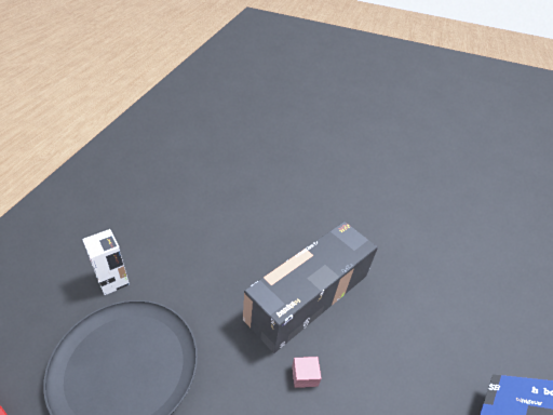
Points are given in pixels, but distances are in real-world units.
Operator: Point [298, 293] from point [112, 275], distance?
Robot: 21cm
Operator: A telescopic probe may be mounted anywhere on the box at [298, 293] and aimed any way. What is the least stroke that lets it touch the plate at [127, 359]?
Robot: 6cm
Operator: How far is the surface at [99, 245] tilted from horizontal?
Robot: 0 deg
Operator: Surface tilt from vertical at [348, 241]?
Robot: 90 deg
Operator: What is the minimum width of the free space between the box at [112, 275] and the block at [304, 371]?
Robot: 21cm
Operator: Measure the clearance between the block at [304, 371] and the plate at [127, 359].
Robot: 10cm
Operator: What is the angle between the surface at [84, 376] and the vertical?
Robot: 90 deg
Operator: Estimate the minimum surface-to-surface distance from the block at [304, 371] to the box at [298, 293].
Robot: 2cm
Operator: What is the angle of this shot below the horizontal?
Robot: 44 deg
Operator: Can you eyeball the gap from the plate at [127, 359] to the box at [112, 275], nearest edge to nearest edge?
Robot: 2cm
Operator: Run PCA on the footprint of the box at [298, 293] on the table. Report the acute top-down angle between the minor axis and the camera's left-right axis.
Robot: 43 deg
